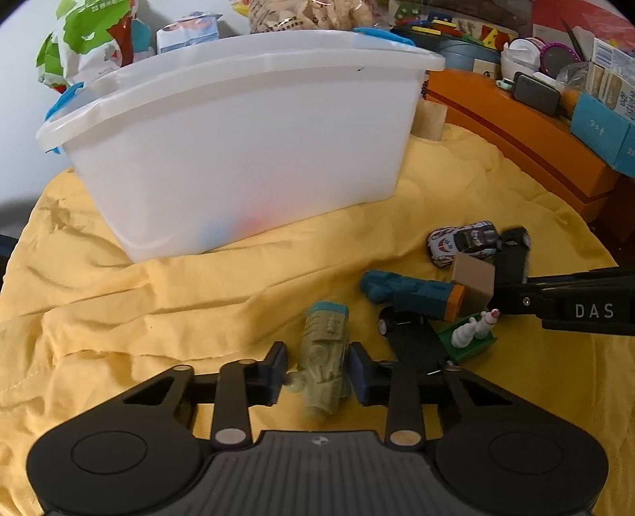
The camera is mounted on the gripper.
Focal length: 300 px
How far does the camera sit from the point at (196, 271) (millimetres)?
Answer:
about 193 mm
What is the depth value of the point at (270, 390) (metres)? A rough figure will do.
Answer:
about 0.10 m
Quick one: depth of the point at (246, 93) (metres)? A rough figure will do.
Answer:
about 0.14 m
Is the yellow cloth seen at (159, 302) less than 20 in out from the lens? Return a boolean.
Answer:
true
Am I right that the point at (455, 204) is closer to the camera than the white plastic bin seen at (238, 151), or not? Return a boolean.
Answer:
false
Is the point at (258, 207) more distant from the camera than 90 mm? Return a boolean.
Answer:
true
